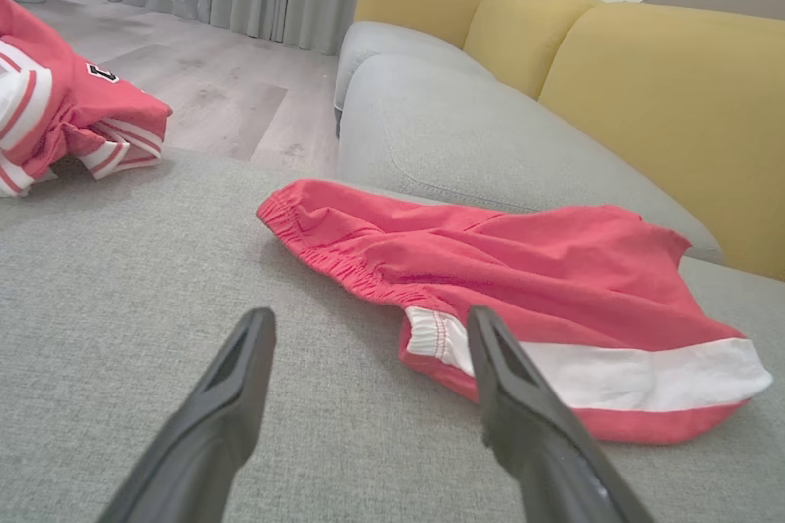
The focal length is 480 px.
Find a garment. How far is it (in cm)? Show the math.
Pixel: (638, 342)
Endpoints: (258, 215), (767, 372)
Span in the image = sqrt((767 - 258)^2 + (372 - 215)^2) = 533 px
Real span ≈ 29.2 cm
Distance = focal length * real span / span in the image = 480 * 29.2 / 533 = 26.3 cm
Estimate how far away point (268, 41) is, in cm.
336.3
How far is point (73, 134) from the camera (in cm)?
29.2
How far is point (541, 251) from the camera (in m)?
0.293
